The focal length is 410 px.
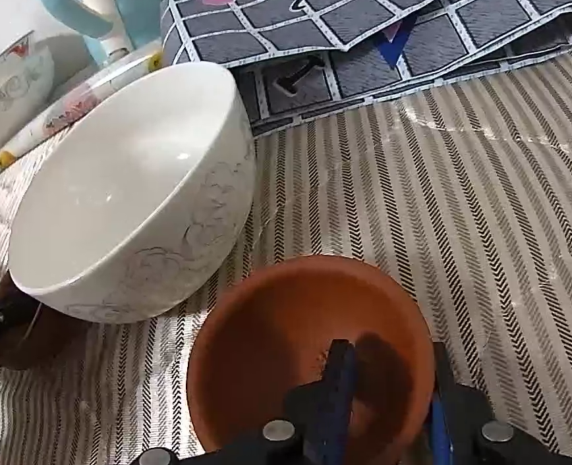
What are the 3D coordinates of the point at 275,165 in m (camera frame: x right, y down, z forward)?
(-0.006, -0.033, 0.202)

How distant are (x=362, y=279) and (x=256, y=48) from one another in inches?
5.71

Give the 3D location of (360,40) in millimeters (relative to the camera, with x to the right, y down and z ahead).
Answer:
(36, -106, 204)

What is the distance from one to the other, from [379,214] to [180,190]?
3.24 inches

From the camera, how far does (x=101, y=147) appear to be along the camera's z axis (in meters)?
0.197

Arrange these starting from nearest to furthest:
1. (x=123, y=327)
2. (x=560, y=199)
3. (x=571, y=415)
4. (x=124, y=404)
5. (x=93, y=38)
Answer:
(x=571, y=415) → (x=560, y=199) → (x=124, y=404) → (x=123, y=327) → (x=93, y=38)

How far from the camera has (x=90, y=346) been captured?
182mm

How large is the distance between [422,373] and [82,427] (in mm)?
157

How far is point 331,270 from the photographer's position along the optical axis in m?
0.118

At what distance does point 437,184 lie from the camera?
0.524 feet

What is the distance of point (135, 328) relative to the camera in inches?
6.94

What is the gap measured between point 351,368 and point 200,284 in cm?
7.0

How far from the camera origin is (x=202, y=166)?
0.122 metres

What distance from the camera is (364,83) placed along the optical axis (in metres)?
0.208

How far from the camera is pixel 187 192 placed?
0.395 ft

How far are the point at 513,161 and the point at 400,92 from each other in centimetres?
7.5

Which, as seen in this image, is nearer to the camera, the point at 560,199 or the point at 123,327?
the point at 560,199

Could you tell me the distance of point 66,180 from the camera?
188 millimetres

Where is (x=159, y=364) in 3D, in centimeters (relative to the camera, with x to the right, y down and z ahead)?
(-5.6, 5.4, 16.0)

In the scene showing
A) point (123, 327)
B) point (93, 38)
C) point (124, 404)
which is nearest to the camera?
point (124, 404)

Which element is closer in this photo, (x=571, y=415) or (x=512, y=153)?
(x=571, y=415)

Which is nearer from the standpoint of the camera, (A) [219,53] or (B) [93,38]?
(A) [219,53]

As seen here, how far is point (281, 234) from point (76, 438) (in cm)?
13.8
